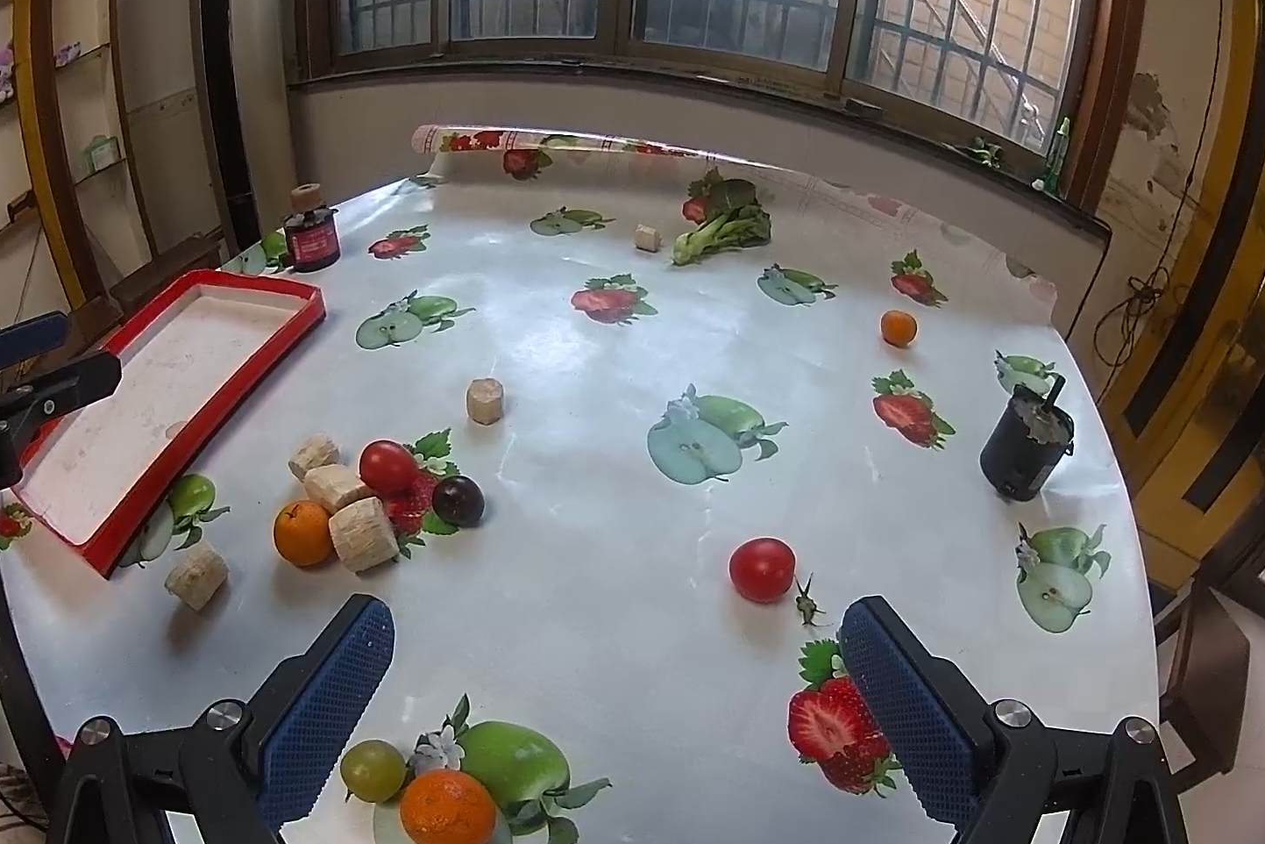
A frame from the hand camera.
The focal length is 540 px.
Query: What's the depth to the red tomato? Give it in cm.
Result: 25.1
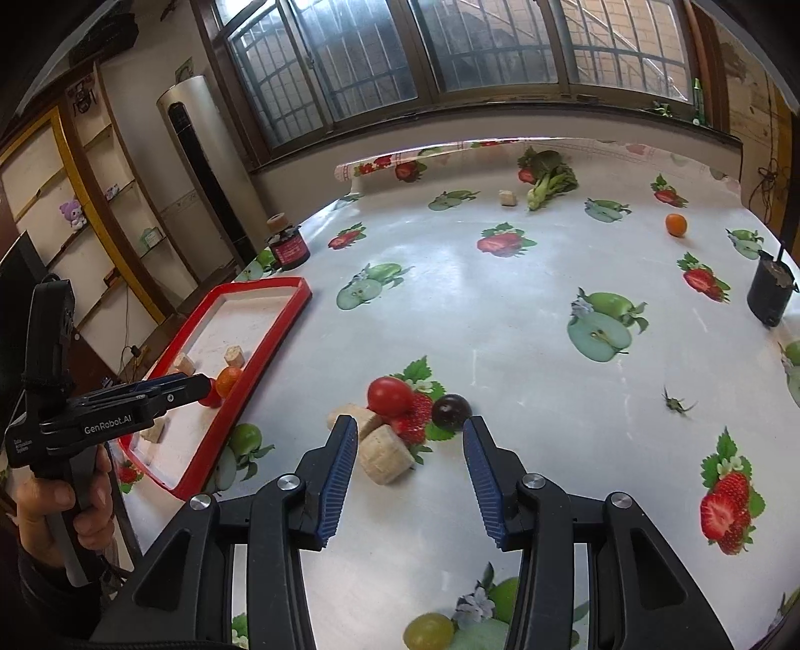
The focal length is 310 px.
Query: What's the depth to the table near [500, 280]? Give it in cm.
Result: 31.1
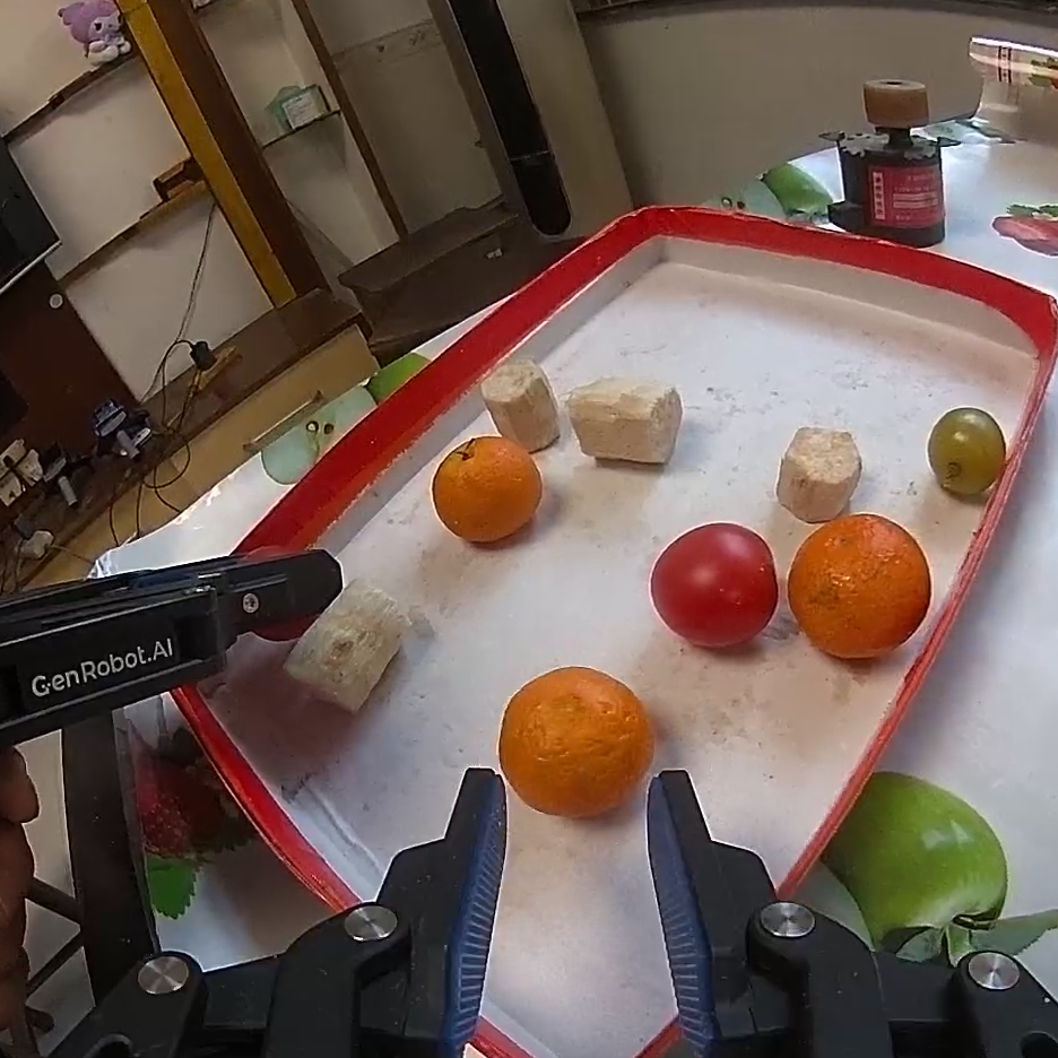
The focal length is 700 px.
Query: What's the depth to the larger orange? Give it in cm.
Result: 15.2
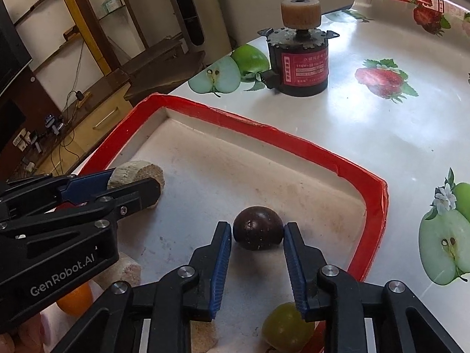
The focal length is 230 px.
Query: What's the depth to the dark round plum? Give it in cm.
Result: 11.4
